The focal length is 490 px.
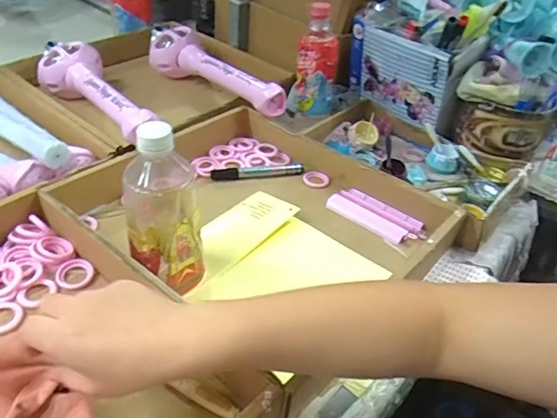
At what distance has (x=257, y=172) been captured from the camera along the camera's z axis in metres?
0.704

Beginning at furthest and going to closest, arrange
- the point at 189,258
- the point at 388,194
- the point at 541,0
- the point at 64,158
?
the point at 541,0
the point at 388,194
the point at 64,158
the point at 189,258

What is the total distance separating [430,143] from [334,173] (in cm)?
19.5

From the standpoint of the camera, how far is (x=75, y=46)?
2.702 feet

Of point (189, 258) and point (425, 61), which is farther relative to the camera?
point (425, 61)

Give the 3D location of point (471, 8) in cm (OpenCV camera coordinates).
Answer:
(27.8, -28.7, 70.1)

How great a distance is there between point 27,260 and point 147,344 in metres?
0.261

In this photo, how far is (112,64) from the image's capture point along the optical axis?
930 millimetres

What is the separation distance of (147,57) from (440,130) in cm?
54.7

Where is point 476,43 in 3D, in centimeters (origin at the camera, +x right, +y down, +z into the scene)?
(29.3, -24.6, 72.6)

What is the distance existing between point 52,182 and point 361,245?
38.2 centimetres

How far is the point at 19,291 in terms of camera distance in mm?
495

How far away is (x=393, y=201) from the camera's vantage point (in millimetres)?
664

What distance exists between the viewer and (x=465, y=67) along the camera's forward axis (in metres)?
0.728

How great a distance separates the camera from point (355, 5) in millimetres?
775

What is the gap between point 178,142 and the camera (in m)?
0.720

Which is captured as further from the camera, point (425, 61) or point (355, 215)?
point (425, 61)

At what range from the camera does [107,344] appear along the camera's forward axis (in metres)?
0.328

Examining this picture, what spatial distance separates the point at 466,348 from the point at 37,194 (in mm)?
470

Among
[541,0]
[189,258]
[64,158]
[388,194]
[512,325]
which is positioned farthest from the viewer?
[541,0]

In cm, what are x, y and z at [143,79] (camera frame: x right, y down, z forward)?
(-24.2, -23.2, 87.7)

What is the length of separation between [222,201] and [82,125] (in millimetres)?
223

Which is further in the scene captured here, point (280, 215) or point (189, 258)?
point (280, 215)
